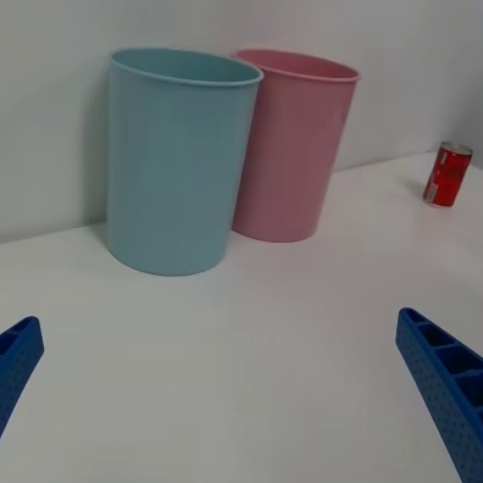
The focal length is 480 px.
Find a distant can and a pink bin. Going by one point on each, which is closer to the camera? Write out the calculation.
Distant can: pixel (448, 173), depth ≈ 79.2 cm
Pink bin: pixel (294, 146), depth ≈ 57.7 cm
Compare the depths: 57.7 < 79.2
Answer: pink bin
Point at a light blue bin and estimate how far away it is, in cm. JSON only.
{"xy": [176, 159], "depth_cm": 47.0}
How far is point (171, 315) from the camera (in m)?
0.472
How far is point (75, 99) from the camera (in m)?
0.537
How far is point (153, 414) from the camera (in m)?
0.366
